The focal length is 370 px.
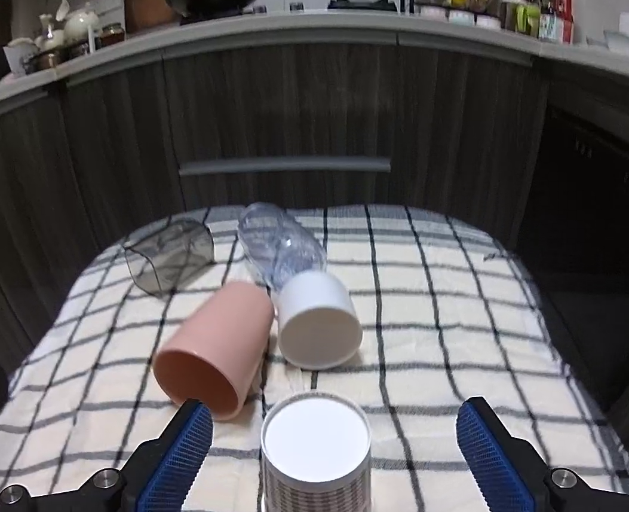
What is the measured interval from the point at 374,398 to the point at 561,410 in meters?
0.171

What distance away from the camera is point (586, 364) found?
611mm

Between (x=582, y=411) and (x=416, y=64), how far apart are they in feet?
2.770

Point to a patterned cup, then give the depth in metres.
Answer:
(317, 483), 0.136 metres

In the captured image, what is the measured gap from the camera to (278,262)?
37.2 cm

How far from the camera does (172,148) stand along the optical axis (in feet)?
3.199

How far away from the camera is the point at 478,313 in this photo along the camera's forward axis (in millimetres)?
361

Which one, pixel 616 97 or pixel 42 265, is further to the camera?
pixel 42 265

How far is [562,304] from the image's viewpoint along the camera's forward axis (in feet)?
2.424

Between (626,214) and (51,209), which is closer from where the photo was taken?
(626,214)

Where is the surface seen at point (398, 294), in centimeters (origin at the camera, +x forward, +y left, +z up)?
(39.4, -9.2, -4.1)

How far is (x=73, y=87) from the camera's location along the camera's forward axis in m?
0.857

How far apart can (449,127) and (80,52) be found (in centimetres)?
144.4

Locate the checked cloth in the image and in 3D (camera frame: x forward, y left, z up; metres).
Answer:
(448, 349), at (0.321, -0.126, -0.085)

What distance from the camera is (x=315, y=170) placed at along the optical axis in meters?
0.992

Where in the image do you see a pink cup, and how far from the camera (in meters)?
[209,352], 0.238 meters

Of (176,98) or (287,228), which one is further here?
(176,98)

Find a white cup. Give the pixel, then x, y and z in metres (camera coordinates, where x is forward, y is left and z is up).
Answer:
[320,325], at (0.286, -0.005, -0.054)

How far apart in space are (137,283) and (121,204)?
0.801 metres

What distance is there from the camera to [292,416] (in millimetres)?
165

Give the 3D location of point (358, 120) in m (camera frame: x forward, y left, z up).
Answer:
(0.911, -0.109, 0.355)
